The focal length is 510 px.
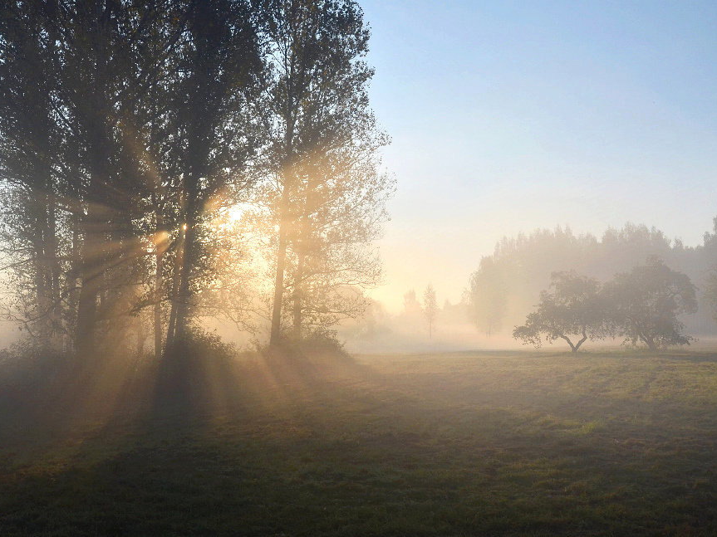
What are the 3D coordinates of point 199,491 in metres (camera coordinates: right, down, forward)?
(-2.87, 4.04, 9.21)

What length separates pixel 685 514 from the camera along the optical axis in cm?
827

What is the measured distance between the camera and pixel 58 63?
16.4 meters

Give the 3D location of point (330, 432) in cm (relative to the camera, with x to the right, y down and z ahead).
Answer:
(-75, 433, 1350)

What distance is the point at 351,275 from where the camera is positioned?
93.6ft

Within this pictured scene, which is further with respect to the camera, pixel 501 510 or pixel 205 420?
pixel 205 420

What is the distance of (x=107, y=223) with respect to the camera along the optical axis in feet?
57.2

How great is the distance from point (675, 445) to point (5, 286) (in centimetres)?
2708

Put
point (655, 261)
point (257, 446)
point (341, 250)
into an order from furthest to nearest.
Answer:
point (655, 261)
point (341, 250)
point (257, 446)

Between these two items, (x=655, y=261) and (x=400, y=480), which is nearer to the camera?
(x=400, y=480)

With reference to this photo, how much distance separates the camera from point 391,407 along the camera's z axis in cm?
1677

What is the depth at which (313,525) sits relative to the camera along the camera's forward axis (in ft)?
25.4

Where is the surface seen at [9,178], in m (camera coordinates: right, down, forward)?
(-11.18, -2.87, 16.33)

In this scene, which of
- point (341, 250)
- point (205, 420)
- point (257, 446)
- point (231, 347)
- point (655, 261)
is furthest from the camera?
point (655, 261)

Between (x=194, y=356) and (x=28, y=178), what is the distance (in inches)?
342

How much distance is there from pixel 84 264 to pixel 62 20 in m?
7.99

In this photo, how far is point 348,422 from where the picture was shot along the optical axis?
14.5 metres

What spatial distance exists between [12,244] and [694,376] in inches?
1222

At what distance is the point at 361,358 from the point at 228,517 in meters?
29.1

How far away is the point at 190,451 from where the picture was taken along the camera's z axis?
38.5ft

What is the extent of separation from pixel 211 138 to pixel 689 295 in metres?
47.7

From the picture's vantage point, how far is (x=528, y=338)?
4999cm

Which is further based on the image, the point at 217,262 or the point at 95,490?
the point at 217,262
